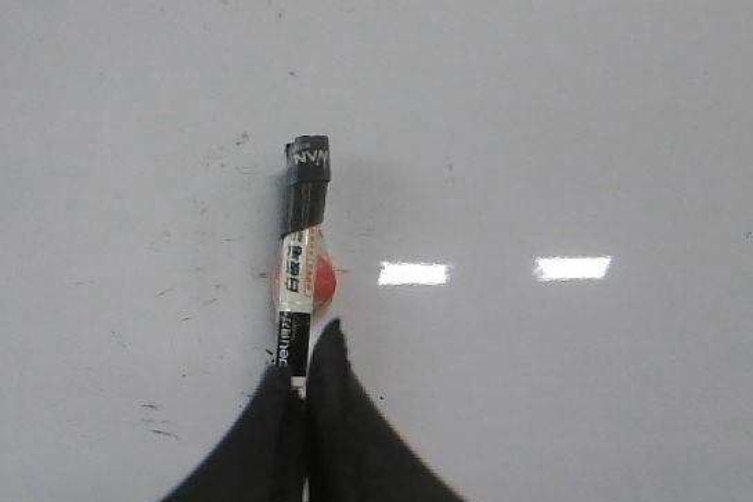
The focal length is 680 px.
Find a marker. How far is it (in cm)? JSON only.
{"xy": [307, 176], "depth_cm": 30.3}
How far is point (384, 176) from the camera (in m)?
0.331
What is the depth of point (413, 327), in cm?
32.5
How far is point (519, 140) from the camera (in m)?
0.331
